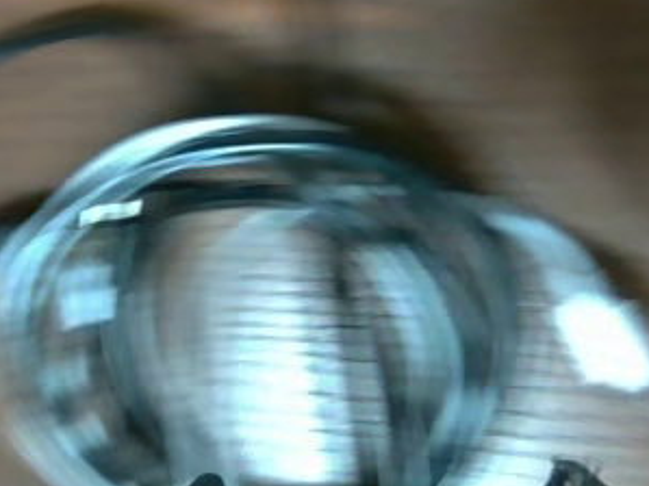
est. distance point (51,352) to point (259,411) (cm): 5.5
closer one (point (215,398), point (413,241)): point (413,241)
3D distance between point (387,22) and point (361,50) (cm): 0.7
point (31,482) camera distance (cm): 19.6
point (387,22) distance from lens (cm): 14.0
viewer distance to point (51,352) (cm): 17.9
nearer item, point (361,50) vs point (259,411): point (361,50)
